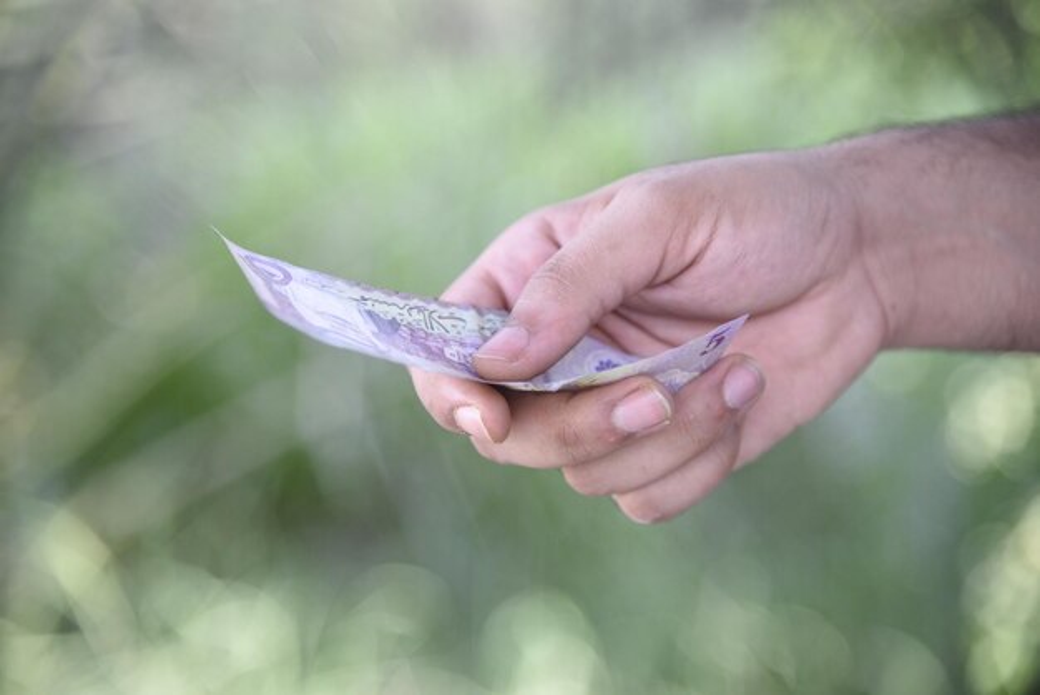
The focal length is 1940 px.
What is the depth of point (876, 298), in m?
0.676
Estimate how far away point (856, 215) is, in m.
0.666
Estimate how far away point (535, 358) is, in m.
0.558
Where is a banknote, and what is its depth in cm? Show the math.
Location: (449, 330)
Opposite edges: (255, 290), (703, 369)
Span in the image = √((703 - 255)² + (369 - 290)²) = 455 px
Real span ≈ 13.0 cm
Distance = focal length × real span / span in the image = 1940 × 13.0 / 455 = 55.4 cm
